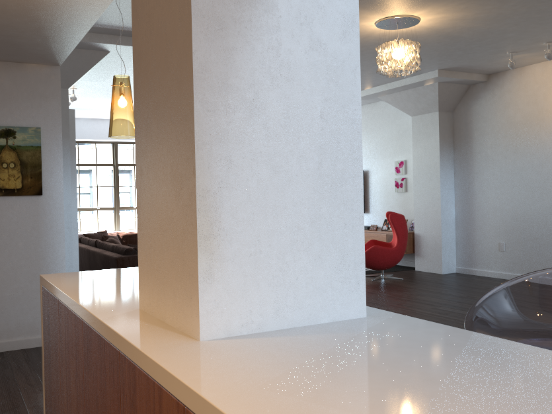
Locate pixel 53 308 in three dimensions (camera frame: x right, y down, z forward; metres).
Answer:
(-1.11, 0.51, 2.90)

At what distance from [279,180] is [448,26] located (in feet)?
16.4

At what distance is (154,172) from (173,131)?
232 millimetres

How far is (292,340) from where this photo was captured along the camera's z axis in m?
1.67

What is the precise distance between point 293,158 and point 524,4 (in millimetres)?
4637

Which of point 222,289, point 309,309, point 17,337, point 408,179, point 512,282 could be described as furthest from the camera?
point 408,179

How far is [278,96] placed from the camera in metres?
1.81

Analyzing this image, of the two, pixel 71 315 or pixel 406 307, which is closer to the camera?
pixel 71 315

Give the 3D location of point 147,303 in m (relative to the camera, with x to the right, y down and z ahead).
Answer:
(-0.46, 0.35, 2.11)

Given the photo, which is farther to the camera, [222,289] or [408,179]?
[408,179]

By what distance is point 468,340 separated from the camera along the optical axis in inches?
64.8

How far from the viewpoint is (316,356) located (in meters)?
1.50

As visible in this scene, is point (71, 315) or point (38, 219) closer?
point (71, 315)

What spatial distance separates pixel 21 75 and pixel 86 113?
6410 millimetres

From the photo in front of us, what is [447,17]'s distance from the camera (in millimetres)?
5814

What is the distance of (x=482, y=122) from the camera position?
890 centimetres

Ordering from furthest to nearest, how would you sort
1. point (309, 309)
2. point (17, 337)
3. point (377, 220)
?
point (377, 220) → point (17, 337) → point (309, 309)

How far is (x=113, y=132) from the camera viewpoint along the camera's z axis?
2.96 m

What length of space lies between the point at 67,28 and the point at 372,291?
5127 mm

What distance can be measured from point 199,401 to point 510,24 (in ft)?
19.6

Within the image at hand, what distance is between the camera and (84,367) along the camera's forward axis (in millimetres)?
2263

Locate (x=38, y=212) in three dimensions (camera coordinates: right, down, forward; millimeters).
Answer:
(-2108, 50, 5113)

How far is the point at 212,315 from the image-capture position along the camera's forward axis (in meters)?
1.70
